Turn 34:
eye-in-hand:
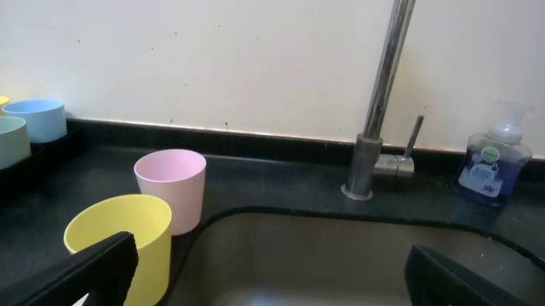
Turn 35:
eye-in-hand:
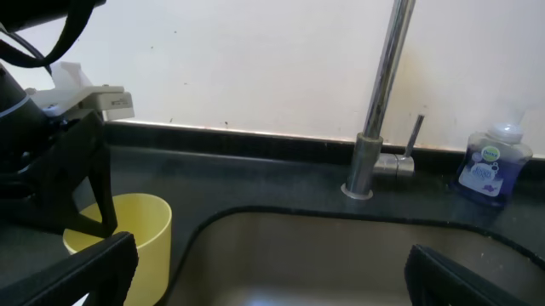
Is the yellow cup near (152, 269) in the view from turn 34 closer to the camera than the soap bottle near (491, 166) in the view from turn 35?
Yes

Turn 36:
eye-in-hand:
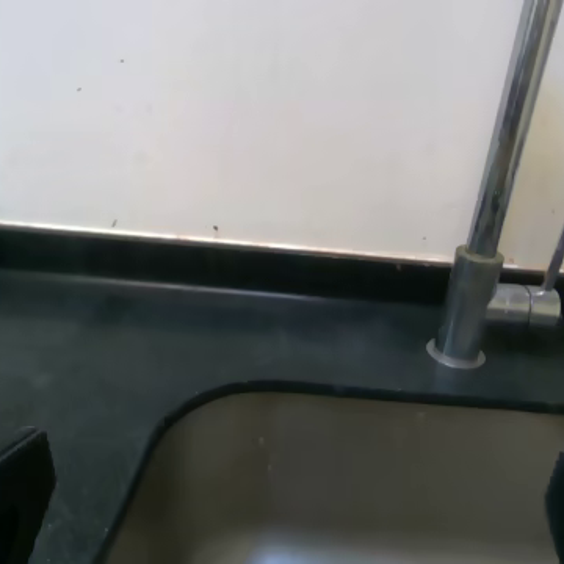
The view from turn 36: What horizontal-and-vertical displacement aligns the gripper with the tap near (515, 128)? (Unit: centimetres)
Right: 14.6 centimeters; up: 0.2 centimeters

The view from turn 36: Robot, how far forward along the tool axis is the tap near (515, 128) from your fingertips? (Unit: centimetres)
30.1 centimeters

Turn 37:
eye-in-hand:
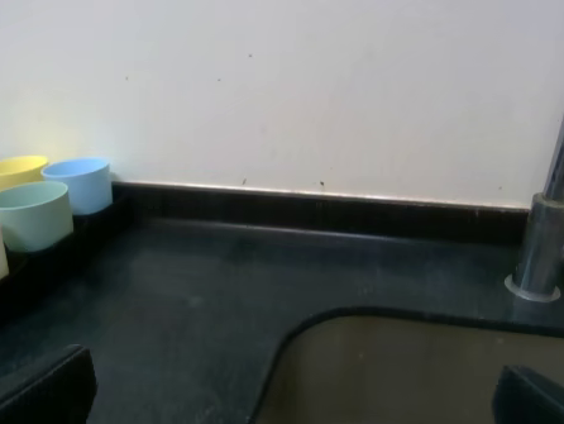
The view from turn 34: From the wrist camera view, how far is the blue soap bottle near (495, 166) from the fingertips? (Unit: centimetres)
44.9 centimeters

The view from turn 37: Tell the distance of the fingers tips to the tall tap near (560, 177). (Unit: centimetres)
35.0 centimeters

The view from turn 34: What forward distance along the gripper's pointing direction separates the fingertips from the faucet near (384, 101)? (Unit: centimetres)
29.7 centimeters

